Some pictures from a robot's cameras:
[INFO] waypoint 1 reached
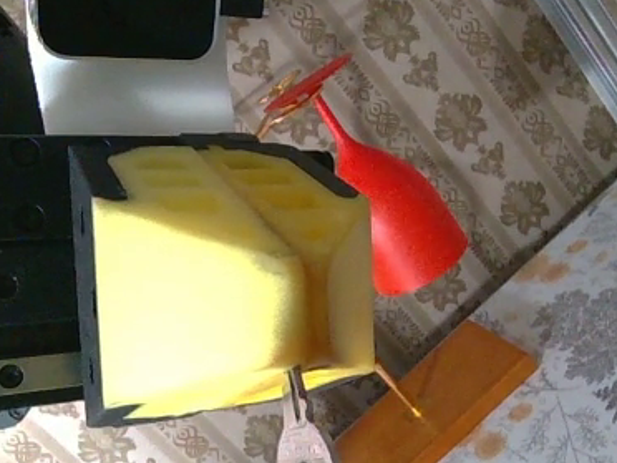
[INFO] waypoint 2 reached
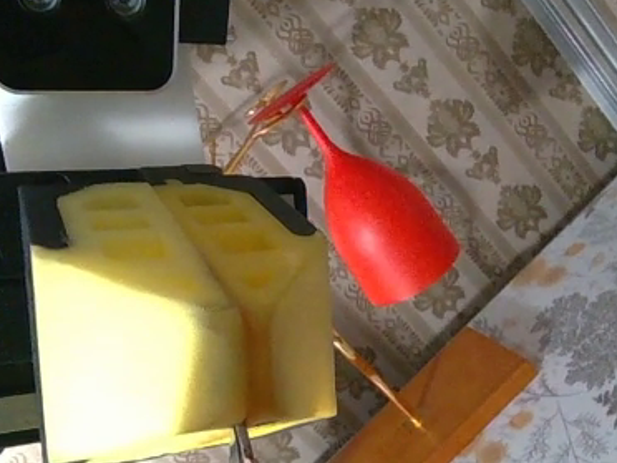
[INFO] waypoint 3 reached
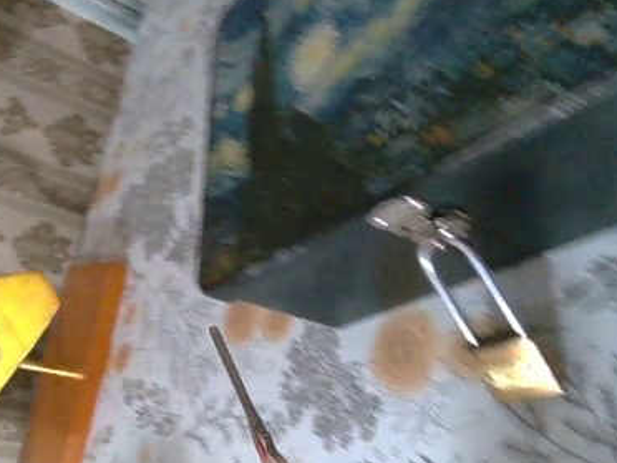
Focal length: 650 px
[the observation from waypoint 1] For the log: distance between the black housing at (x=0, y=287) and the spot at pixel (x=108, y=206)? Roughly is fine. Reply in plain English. A string stretched from the black housing at (x=0, y=287) to the spot at pixel (x=108, y=206) would measure 7 cm.
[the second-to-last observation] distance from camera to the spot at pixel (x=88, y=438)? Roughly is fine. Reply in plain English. The spot at pixel (x=88, y=438) appears at a camera distance of 9 cm.
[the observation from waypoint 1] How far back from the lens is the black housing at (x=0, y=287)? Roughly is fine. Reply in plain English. The camera sees the black housing at (x=0, y=287) at a depth of 15 cm.
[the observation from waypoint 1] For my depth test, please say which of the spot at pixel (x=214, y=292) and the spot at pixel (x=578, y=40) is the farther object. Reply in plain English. Of the pair the spot at pixel (x=214, y=292) and the spot at pixel (x=578, y=40), the one farther out is the spot at pixel (x=578, y=40).
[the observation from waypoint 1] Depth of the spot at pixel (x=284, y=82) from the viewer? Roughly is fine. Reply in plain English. The spot at pixel (x=284, y=82) sits 73 cm from the camera.
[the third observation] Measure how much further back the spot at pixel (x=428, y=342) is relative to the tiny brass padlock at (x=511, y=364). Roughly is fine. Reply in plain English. With the tiny brass padlock at (x=511, y=364) set to zero depth, the spot at pixel (x=428, y=342) sits at 6 cm.
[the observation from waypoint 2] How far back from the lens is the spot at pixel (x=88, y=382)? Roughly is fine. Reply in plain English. Measured from the camera, the spot at pixel (x=88, y=382) is 9 cm away.
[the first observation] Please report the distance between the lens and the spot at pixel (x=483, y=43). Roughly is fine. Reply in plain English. The spot at pixel (x=483, y=43) appears at a camera distance of 78 cm.
